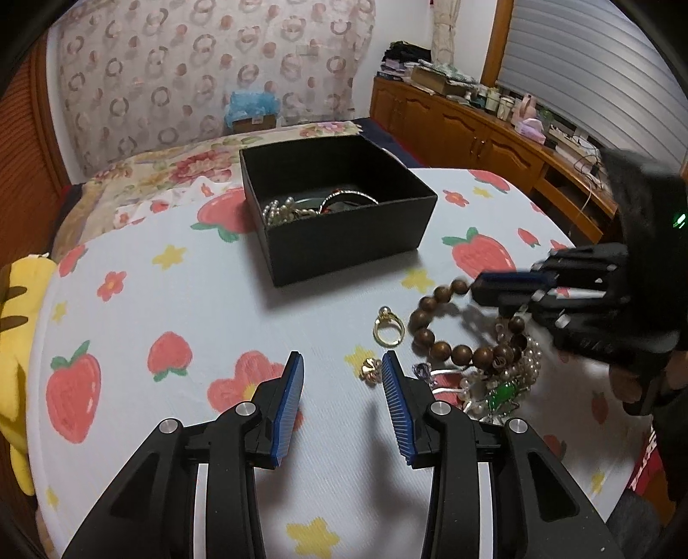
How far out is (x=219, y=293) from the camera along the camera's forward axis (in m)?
0.18

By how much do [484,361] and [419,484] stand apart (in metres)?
0.08

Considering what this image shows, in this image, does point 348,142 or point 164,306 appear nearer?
point 164,306

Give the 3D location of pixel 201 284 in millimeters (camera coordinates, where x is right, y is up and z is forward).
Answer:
(-108, 7, 181)

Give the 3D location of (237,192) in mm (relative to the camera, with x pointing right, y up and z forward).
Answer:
(-115, 108, 255)

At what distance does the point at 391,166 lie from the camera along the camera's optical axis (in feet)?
0.71

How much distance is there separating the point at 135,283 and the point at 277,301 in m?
0.13

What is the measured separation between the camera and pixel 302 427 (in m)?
0.13

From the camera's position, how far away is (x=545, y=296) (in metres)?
0.13

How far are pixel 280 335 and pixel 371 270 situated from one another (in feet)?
0.28

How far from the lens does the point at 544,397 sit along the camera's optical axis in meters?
0.15

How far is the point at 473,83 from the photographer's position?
1135 mm

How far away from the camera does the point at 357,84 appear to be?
163.8cm

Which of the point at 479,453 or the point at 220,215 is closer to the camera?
the point at 479,453

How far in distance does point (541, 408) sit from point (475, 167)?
1.45 metres

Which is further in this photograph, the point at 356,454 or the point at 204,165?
the point at 204,165

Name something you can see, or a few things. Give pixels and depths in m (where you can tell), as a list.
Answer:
- small gold earring [371, 370]: 0.152 m
- wooden cabinet [473, 129]: 1.123 m
- brown wooden bead bracelet [447, 327]
- yellow plush toy [17, 335]
- black jewelry box [340, 206]
- gold ring [389, 329]

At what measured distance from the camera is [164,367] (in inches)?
5.46
